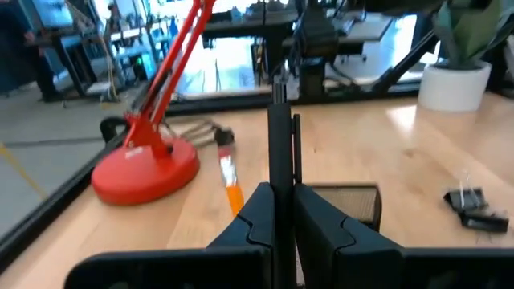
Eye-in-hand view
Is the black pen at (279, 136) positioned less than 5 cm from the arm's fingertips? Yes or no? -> yes
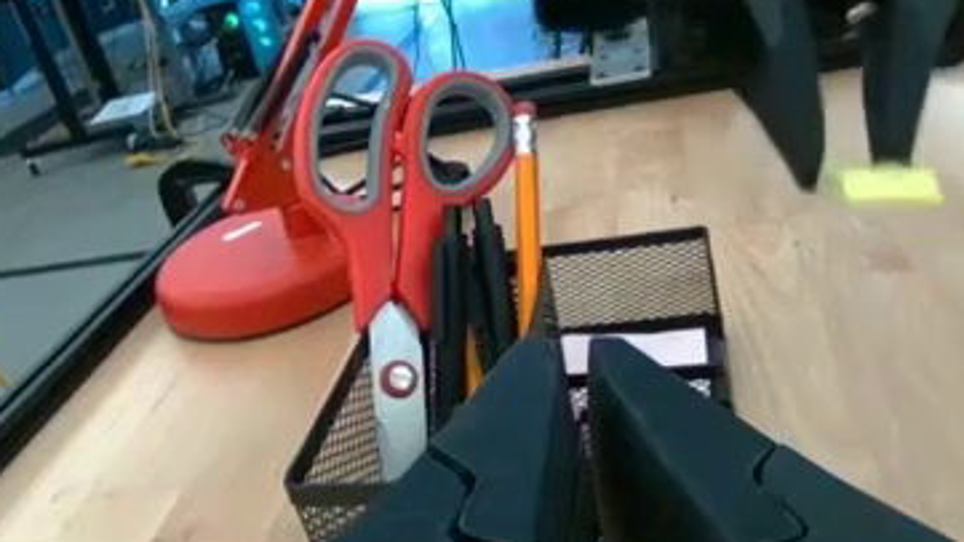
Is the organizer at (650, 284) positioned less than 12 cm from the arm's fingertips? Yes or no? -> no
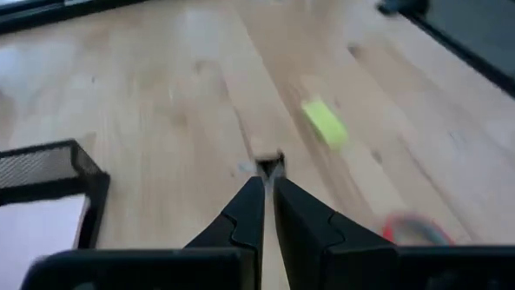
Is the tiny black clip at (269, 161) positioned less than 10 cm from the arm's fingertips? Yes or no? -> yes
